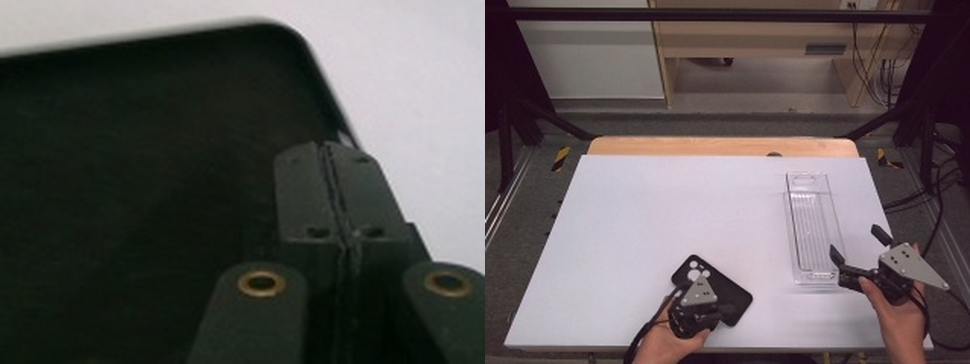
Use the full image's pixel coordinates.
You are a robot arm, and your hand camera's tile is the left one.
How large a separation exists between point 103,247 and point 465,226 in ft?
0.262

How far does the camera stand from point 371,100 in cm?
14.3

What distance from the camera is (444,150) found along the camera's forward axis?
0.139 meters

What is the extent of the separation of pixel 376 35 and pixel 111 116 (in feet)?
0.252

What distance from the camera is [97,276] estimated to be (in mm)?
105

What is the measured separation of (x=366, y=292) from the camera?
72mm

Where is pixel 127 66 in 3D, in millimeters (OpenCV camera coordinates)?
(-27, -27, 134)

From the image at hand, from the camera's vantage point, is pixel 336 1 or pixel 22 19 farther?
pixel 336 1

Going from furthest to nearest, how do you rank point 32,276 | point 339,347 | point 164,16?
1. point 164,16
2. point 32,276
3. point 339,347

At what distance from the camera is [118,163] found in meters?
0.119

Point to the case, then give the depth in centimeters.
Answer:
(32, 213), 10.9 centimeters

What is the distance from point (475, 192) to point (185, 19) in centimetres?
8.5

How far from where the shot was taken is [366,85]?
146 millimetres

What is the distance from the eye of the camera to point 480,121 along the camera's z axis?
146 millimetres

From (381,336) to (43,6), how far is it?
0.381 ft

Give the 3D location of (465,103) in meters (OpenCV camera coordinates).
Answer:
(0.059, -0.021, 0.148)

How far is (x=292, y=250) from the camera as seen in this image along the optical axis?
0.073 m

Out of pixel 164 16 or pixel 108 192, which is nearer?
pixel 108 192
